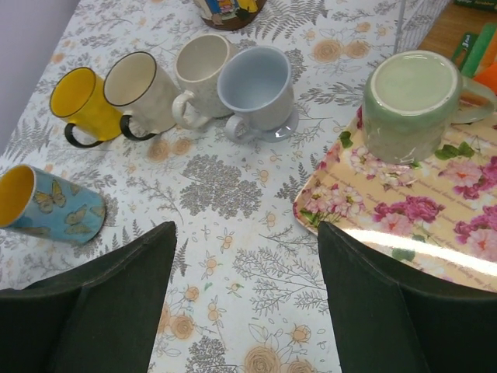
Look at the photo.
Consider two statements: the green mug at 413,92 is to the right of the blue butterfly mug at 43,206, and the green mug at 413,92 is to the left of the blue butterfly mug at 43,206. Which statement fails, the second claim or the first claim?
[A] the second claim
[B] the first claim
[A] the second claim
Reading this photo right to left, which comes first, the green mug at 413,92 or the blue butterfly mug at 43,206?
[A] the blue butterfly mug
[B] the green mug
[B] the green mug
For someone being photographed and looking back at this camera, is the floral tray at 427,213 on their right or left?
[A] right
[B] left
[B] left
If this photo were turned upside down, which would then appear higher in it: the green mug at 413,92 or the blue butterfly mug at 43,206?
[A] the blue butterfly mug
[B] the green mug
[A] the blue butterfly mug
